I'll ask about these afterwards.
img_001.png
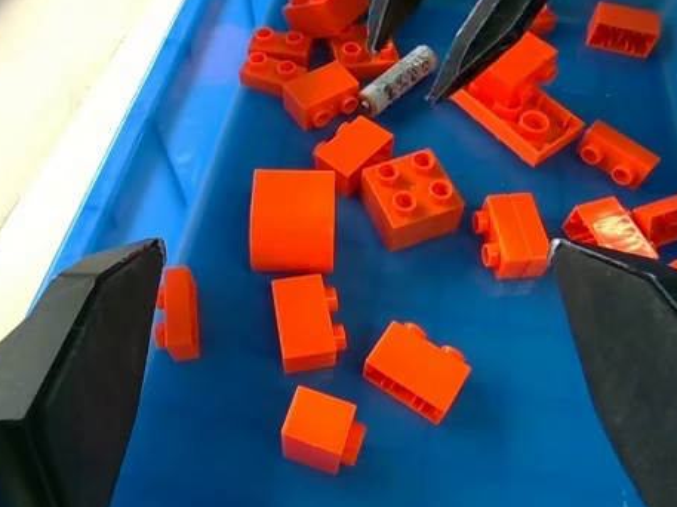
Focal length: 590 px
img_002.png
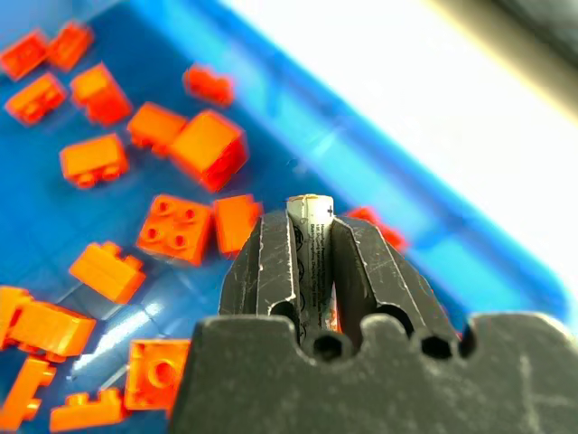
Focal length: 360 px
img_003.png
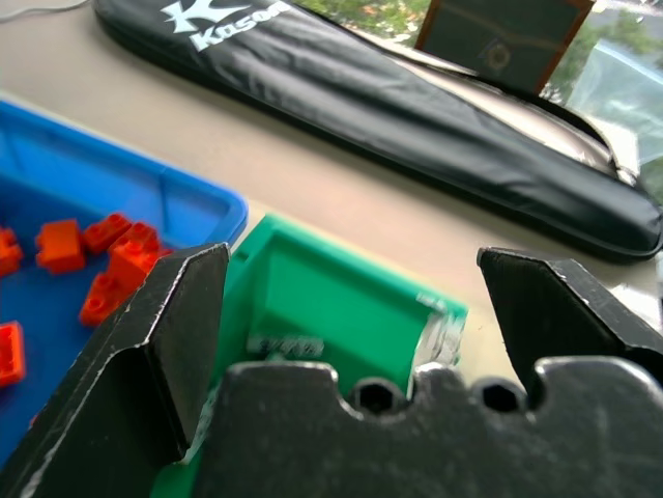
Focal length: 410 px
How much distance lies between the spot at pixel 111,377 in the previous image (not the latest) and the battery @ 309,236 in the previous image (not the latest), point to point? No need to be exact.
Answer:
14 cm
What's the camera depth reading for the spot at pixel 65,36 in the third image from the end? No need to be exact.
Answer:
28 cm
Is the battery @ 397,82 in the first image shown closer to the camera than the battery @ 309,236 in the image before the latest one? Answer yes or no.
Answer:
No
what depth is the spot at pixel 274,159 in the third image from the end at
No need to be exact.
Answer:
24 cm
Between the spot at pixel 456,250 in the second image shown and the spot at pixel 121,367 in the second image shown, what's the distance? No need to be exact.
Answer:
17 cm
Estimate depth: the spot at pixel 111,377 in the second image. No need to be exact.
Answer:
17 cm
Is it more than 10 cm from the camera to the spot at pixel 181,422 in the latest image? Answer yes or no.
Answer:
No
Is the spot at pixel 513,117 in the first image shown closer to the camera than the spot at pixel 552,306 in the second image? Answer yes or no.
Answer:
No
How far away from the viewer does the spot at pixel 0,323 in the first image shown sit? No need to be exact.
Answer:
20 cm
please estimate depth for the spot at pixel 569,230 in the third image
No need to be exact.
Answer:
37 cm
